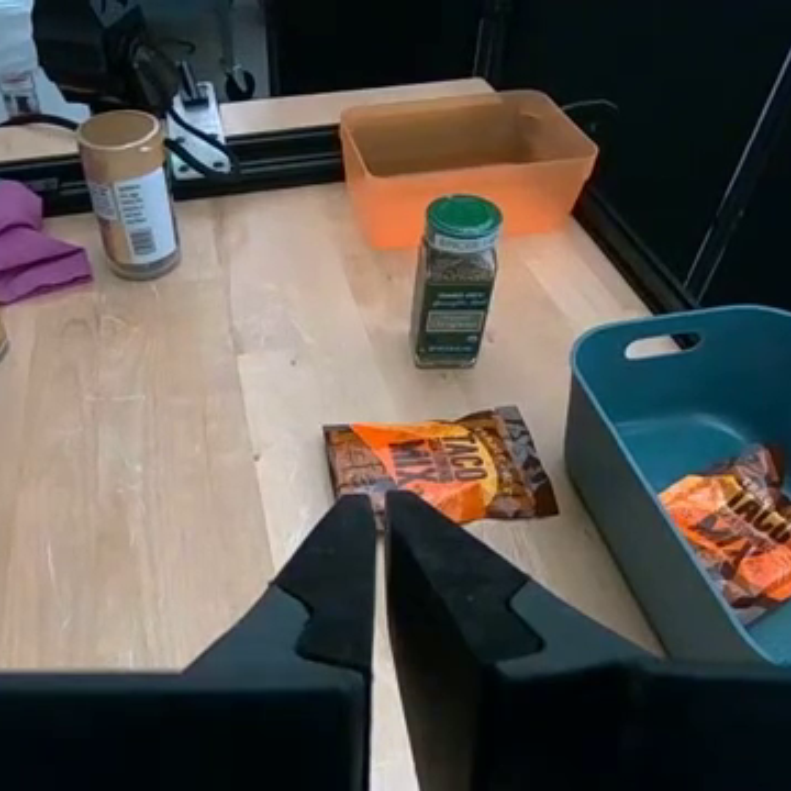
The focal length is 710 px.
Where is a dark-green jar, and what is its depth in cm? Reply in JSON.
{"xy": [455, 282], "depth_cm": 42.5}
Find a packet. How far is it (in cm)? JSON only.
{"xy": [464, 460], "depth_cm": 40.6}
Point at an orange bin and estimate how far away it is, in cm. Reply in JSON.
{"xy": [493, 146], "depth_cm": 65.7}
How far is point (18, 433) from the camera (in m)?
0.445
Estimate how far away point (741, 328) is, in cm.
39.4
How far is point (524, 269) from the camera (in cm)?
55.3
